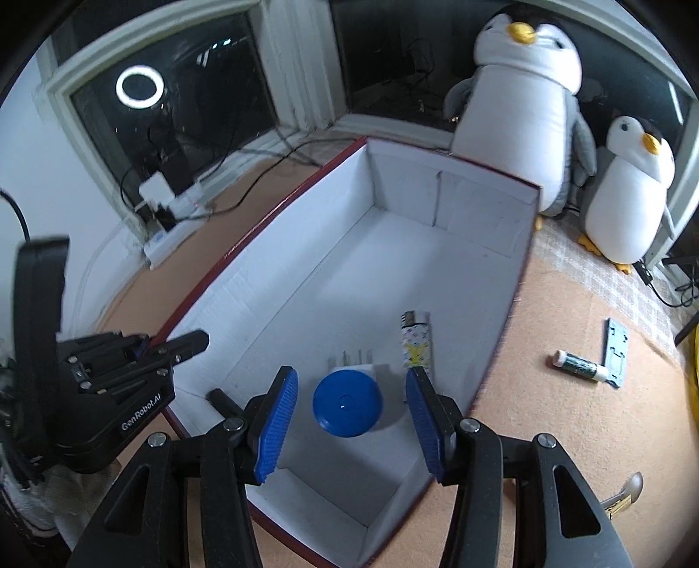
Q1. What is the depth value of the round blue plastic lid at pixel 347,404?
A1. 178 mm

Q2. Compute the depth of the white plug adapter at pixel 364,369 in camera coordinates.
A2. 204 mm

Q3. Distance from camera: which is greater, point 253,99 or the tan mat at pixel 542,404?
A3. point 253,99

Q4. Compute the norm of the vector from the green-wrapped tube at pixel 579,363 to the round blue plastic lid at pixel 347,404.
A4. 217 mm

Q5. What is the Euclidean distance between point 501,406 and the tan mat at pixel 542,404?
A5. 44 mm

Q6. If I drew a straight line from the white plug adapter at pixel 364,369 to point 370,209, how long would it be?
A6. 212 mm

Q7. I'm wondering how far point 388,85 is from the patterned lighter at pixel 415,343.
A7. 675 mm

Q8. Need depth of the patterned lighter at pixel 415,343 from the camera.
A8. 222 mm

